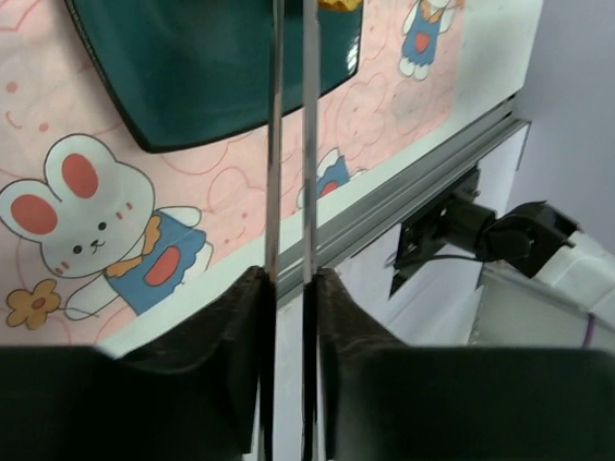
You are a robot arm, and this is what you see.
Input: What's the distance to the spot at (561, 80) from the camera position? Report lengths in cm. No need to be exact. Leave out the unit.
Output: 65
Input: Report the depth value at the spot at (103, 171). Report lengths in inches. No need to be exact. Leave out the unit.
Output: 8
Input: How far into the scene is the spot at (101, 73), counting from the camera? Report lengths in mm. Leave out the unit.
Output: 174
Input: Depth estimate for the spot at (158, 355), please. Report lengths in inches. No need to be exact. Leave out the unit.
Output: 3
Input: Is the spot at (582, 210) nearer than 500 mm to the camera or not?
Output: No.
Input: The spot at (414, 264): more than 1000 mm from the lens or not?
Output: No.
